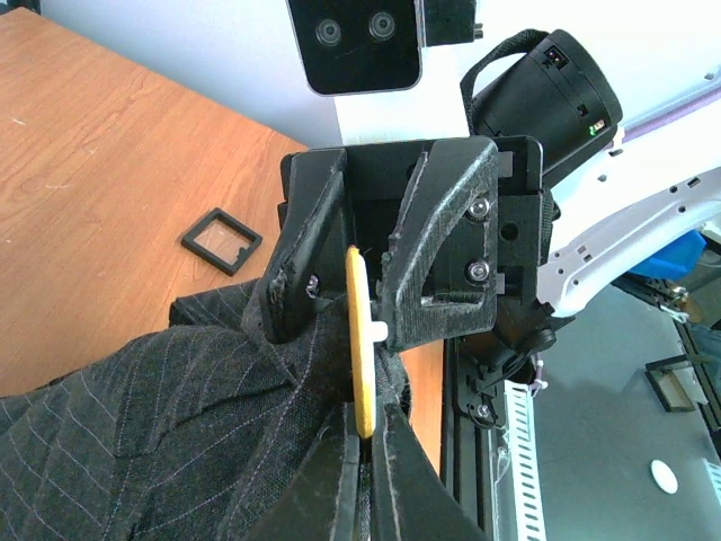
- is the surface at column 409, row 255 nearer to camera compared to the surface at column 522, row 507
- yep
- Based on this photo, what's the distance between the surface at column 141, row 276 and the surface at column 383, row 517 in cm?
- 45.7 cm
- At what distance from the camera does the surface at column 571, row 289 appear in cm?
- 44.7 cm
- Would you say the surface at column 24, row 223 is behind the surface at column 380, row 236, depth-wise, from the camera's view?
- yep
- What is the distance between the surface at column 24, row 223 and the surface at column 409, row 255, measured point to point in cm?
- 47.9 cm
